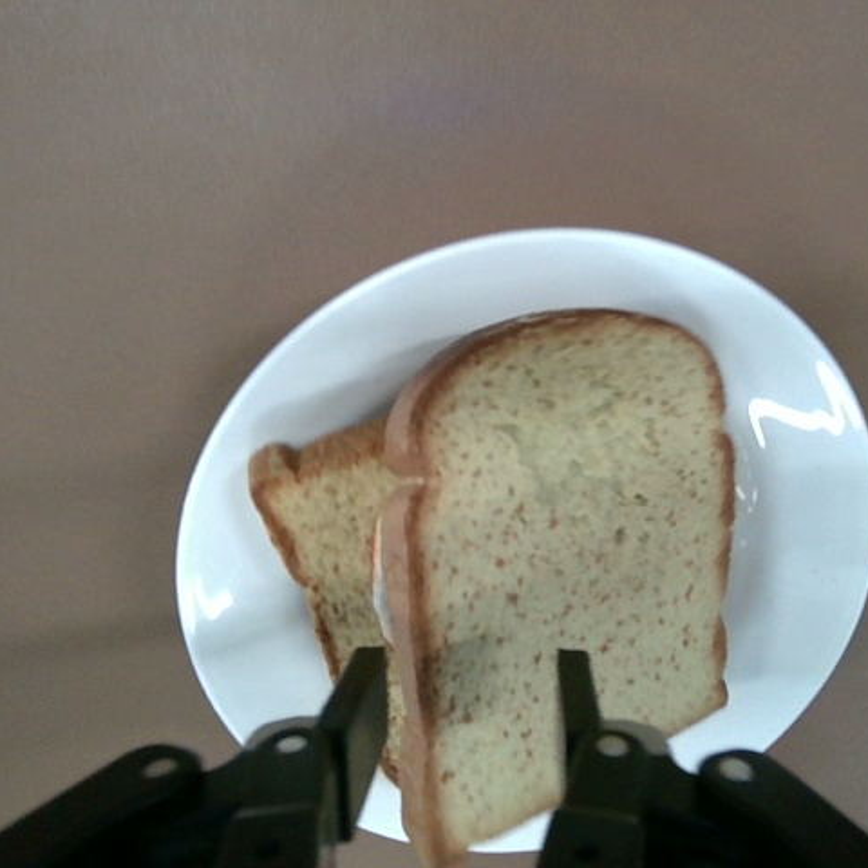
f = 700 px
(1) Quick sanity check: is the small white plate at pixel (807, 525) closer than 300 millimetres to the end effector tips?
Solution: yes
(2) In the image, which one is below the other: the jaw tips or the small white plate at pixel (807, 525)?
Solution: the jaw tips
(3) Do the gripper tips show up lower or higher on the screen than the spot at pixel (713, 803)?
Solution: higher
